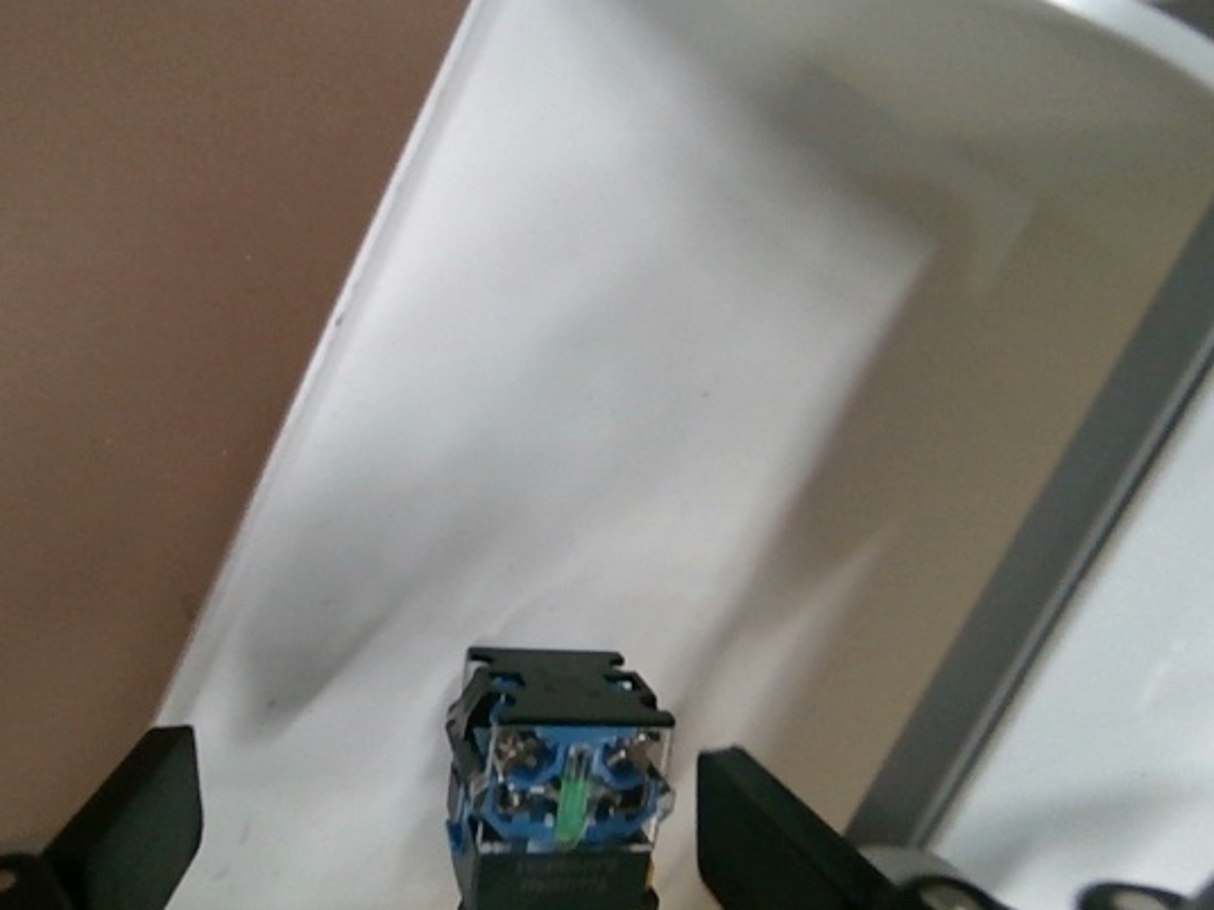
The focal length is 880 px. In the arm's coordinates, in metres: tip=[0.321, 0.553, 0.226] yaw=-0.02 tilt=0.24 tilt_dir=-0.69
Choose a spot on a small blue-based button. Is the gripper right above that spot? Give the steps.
Small blue-based button: pixel (562, 809)
Where the gripper would land: (455, 736)
Gap right in the picture ~ 0.016 m
Gap up in the picture ~ -0.004 m
Picture right, in the arm's axes = (cos(yaw), sin(yaw)) = (cos(-0.02), sin(-0.02)) = (1.000, -0.020)
Picture up, in the arm's axes = (-sin(yaw), cos(yaw)) = (0.020, 1.000)
Move = gap right * picture right + gap up * picture up = 0.016 * (1.000, -0.020) + (-0.004) * (0.020, 1.000) = (0.016, -0.004) m
Target = tip + move = (0.321, 0.553) + (0.016, -0.004) = (0.337, 0.549) m
Distance to move = sqrt(0.016**2 + (-0.004)**2) = 0.016 m
Lined up (within 0.02 m)? 0.016 < 0.02, so yes
